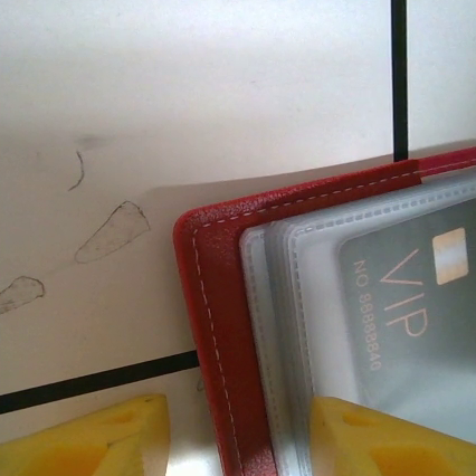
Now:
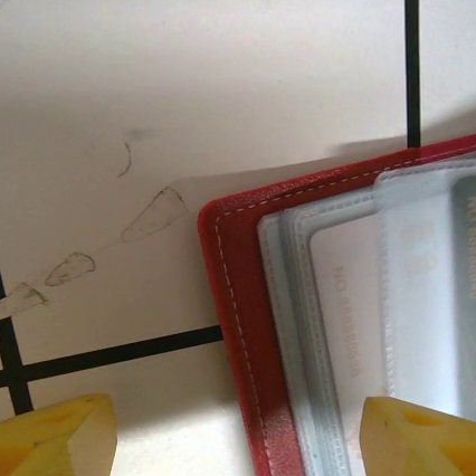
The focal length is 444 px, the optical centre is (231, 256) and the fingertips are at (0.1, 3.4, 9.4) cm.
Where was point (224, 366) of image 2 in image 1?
[194, 401]
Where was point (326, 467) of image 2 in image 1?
out of view
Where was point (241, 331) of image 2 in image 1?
[219, 355]
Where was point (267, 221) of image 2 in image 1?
[252, 235]
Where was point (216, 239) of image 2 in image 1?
[193, 254]
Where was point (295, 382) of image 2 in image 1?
[278, 412]
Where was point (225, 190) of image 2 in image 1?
[195, 202]
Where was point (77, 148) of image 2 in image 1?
[20, 158]
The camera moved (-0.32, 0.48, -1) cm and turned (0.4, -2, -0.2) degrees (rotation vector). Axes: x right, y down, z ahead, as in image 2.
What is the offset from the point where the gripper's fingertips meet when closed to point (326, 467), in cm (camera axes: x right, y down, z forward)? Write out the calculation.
In image 1: out of view, so can't triangulate
Depth by eye ≈ 10.8 cm
Right of the camera = (x - centre x) × depth / focal length = (326 - 231) × 10.8 / 444 = 2.3 cm
Down from the camera = (y - centre y) × depth / focal length = (467 - 256) × 10.8 / 444 = 5.1 cm
From the fingertips = (right, down, depth) - fingertips = (2.3, 5.1, 10.8) - (0.1, 3.4, 9.4) = (2.2, 1.7, 1.4) cm
Is that point where the fingertips would close? no
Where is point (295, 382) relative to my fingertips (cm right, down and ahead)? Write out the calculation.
In image 1: (278, 412)
Lens distortion: small
With the camera's turn undone = (278, 412) rotated by (-0.4, 2, 0.2) degrees = (293, 416)
Disparity in y = 416 - 382 = 34 px
Pixels from centre = 416 - 256 = 160 px
Depth = (focal length × move down - pixels from centre × move ahead) / disparity = (444 × 0.48 - 160 × (-1)) / 34 = (213.12 - (-160)) / 34 = 373.12 / 34 = 11.0 cm
Right of the camera = (x - centre x) × depth / focal length = (295 - 231) × 11.0 / 444 = 1.6 cm
Down from the camera = (y - centre y) × depth / focal length = (382 - 256) × 11.0 / 444 = 3.1 cm
From the fingertips = (right, down, depth) - fingertips = (1.6, 3.1, 11.0) - (0.1, 3.4, 9.4) = (1.5, -0.3, 1.6) cm
Is that point where the fingertips would close? no
